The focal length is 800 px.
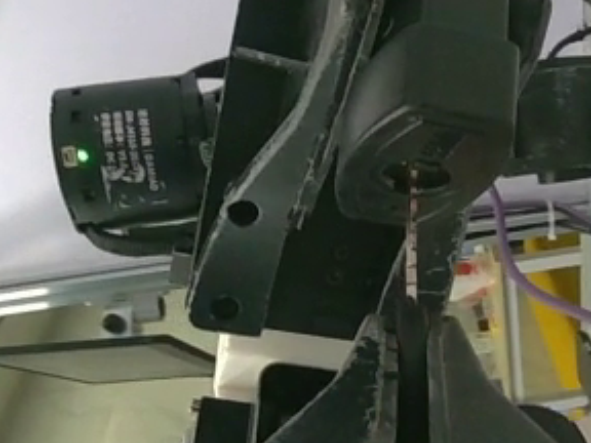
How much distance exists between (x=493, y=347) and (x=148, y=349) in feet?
5.618

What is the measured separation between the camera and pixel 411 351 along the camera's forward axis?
0.116 metres

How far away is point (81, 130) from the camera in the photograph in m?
0.303

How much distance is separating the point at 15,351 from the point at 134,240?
61.9cm

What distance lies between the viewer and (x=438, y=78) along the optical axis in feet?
0.432

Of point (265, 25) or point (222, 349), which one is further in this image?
point (222, 349)

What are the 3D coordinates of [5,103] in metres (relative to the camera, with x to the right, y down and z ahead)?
(-0.299, -0.123, 0.892)

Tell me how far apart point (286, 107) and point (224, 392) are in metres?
0.096

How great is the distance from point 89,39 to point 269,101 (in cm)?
68.0

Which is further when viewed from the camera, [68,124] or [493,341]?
[493,341]

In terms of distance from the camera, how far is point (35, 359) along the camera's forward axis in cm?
90.1

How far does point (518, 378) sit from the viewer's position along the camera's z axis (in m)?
2.285

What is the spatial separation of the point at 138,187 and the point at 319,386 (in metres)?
0.104

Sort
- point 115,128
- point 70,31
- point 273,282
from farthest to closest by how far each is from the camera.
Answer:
point 70,31
point 115,128
point 273,282

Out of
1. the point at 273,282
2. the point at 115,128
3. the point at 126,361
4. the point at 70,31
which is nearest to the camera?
the point at 273,282

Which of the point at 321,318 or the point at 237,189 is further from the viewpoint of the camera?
the point at 321,318

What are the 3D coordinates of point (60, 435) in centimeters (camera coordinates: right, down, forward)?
(-98.9, 91.9, 359.5)

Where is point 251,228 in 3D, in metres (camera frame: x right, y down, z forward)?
(-0.011, 0.002, 0.209)

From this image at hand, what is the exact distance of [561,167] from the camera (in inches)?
20.06

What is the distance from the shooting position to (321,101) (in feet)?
0.551

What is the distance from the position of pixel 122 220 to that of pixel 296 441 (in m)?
0.234

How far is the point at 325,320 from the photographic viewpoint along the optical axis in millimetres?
242

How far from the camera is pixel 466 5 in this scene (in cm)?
13.7
